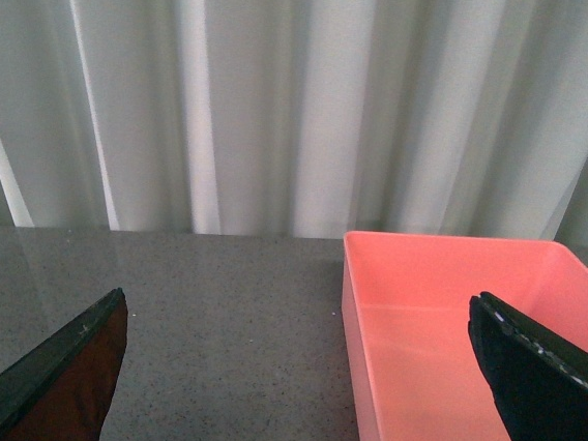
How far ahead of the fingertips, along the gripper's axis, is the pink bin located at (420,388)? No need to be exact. Ignoring sideways offset, the pink bin is ahead of the fingertips along the tool axis by 19 cm.
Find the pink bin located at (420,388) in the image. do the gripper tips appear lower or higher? In the image, the gripper tips appear higher than the pink bin located at (420,388).
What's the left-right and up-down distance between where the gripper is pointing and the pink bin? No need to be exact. The planar move that aligns the end effector with the pink bin is 16 cm right and 30 cm down.
